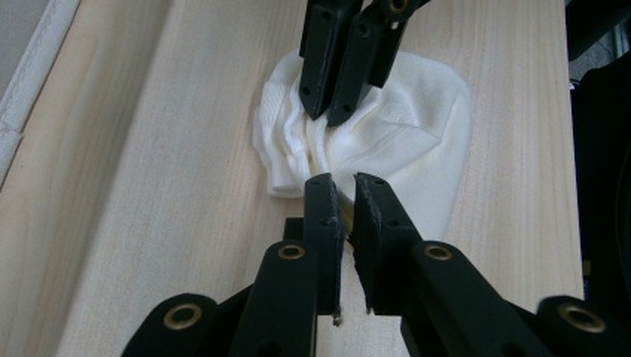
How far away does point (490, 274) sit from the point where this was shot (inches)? 5.5 inches.
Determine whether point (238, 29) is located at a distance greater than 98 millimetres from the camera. Yes.
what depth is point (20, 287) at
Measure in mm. 116 millimetres.
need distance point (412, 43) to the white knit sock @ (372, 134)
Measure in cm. 8.0 centimetres.
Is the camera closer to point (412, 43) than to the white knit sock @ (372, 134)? No.
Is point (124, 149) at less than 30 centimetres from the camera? Yes.
